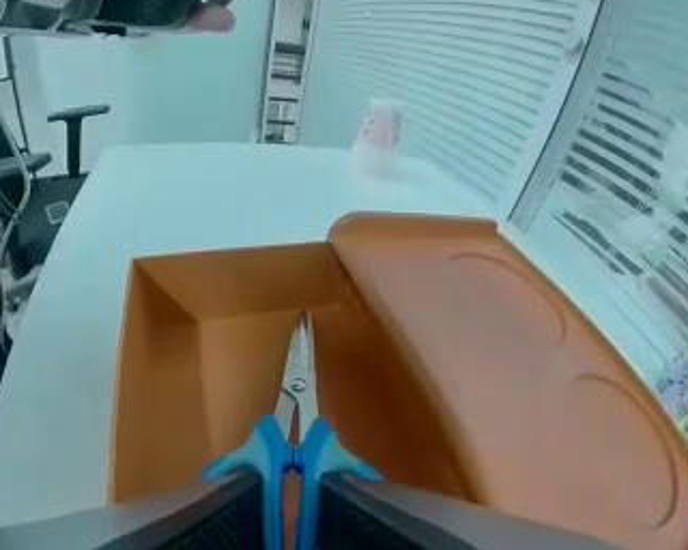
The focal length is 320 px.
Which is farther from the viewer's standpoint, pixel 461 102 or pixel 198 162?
pixel 461 102

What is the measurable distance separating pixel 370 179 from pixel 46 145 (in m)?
1.802

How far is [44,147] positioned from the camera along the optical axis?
1.226 metres

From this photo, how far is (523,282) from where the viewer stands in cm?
20.8

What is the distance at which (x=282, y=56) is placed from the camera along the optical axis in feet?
5.642

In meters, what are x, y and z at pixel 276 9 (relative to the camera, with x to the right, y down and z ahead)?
(-0.332, -1.484, 1.531)

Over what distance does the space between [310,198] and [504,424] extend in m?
0.319

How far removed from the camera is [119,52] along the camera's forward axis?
1.206 meters

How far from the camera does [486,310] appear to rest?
178mm

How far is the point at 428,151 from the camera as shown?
2.191ft

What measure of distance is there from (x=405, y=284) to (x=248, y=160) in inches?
13.85

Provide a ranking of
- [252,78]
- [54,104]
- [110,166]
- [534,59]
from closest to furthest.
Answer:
[110,166], [534,59], [54,104], [252,78]

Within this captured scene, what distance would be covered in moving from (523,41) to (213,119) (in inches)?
63.74

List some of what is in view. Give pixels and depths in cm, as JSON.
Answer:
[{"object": "orange box", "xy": [179, 342], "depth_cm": 17.5}, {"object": "scissors", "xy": [295, 409], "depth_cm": 11.8}, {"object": "lid", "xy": [499, 364], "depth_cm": 15.0}]

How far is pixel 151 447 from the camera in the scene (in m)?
0.126

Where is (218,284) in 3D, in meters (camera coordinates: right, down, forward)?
(-0.075, 0.005, 0.183)

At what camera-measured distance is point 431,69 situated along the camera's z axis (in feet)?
2.076

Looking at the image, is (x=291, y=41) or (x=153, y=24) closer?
(x=153, y=24)
